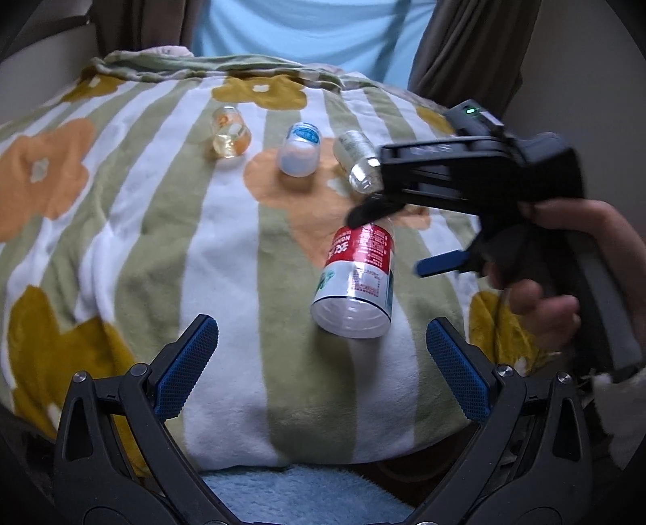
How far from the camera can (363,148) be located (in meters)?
0.328

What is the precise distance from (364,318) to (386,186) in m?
0.098

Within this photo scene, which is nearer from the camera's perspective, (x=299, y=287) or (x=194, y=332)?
(x=194, y=332)

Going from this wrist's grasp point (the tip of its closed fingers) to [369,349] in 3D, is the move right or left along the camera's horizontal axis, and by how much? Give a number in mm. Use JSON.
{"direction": "right", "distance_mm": 40}

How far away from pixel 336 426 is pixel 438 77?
1380mm

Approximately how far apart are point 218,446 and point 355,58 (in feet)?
4.563

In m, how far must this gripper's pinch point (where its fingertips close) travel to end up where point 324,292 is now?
0.049

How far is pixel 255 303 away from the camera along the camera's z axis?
8.06 inches

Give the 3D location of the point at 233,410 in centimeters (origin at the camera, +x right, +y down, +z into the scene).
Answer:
(-6.5, 11.7, 14.6)

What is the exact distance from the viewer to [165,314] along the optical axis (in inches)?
6.85

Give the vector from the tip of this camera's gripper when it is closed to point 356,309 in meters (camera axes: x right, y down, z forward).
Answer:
(0.024, 0.008, 0.045)

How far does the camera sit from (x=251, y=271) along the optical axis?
22.2 centimetres

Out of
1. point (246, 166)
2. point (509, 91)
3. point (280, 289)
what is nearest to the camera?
point (280, 289)

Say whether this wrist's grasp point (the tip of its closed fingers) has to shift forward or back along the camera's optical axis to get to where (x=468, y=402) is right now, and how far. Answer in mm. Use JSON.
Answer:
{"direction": "back", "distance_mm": 64}

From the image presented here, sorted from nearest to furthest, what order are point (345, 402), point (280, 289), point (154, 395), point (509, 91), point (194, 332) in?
1. point (154, 395)
2. point (194, 332)
3. point (345, 402)
4. point (280, 289)
5. point (509, 91)

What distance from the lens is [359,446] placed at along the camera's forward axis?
6.53 inches

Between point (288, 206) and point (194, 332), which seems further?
point (288, 206)

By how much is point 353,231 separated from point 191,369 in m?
0.170

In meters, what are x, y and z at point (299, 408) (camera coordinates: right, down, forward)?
(-0.018, 0.120, 0.162)

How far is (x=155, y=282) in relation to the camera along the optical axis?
0.612 ft

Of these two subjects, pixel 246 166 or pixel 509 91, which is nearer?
pixel 246 166

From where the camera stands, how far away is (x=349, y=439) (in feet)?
0.538

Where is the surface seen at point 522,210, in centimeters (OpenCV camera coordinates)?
(11.1, -2.2, 10.6)

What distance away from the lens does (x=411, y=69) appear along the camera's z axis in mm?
1045

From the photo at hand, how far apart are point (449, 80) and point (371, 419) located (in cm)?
141.6

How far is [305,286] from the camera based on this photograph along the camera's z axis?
228 millimetres

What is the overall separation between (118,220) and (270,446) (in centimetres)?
28.3
